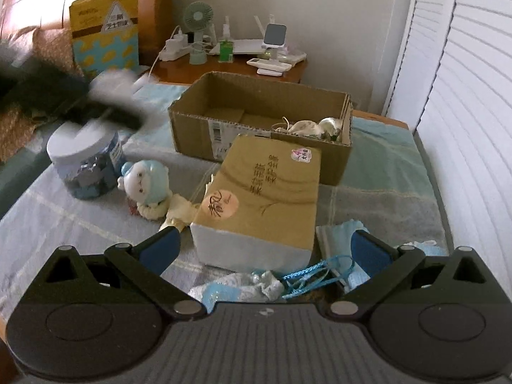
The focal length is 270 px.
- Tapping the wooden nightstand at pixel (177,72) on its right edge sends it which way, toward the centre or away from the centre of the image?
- Away from the centre.
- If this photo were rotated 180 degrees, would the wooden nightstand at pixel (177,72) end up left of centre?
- No.
